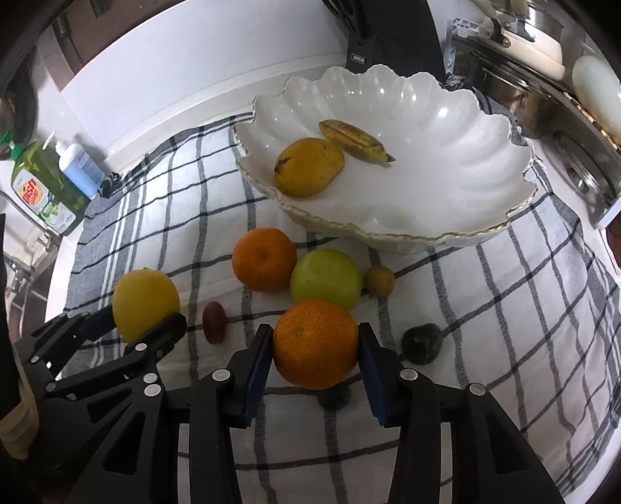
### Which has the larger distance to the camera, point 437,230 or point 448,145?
Point 448,145

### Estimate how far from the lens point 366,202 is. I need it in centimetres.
20.5 centimetres

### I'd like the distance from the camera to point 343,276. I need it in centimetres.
14.5 centimetres

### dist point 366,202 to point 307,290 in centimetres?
10.5 centimetres

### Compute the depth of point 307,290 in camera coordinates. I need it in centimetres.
14.8 centimetres

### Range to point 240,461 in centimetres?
12.9 centimetres

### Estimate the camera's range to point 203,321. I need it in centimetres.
17.0 centimetres

